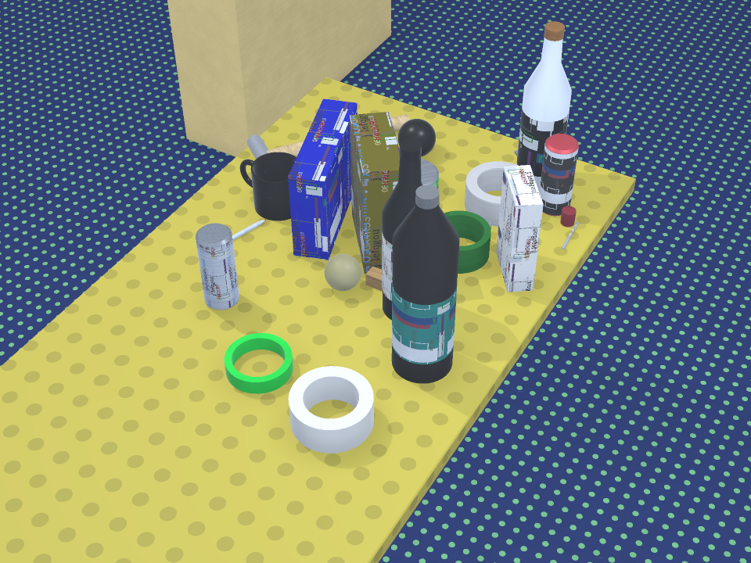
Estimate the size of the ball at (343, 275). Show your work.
Real span ~ 5.4 cm
Endpoints: (343, 254), (343, 290)
Span in the image = 290 - 254 = 36 px
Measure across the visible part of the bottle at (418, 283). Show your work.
Real span ~ 8.5 cm
Endpoints: (392, 283), (456, 285)
Span in the image = sqrt((456 - 392)**2 + (285 - 283)**2) = 64 px
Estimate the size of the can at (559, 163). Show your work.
Real span ~ 13.9 cm
Endpoints: (552, 215), (563, 134)
Span in the image = sqrt((563 - 552)**2 + (215 - 134)**2) = 82 px
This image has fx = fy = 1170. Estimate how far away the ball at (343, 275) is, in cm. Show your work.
Depth = focal length * real span / span in the image = 1170 * 5.4 / 36 = 175.5 cm
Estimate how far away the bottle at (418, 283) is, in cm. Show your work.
Depth = focal length * real span / span in the image = 1170 * 8.5 / 64 = 155.4 cm
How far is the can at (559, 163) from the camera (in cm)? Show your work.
Depth = focal length * real span / span in the image = 1170 * 13.9 / 82 = 198.3 cm
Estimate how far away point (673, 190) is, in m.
2.977
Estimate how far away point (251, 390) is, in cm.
163.7
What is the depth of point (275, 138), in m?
2.088
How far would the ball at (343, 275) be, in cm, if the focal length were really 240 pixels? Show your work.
Depth = focal length * real span / span in the image = 240 * 5.4 / 36 = 36.0 cm
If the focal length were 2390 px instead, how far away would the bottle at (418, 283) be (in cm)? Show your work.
Depth = focal length * real span / span in the image = 2390 * 8.5 / 64 = 317.4 cm
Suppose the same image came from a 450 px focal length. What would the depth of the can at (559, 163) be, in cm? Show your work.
Depth = focal length * real span / span in the image = 450 * 13.9 / 82 = 76.3 cm
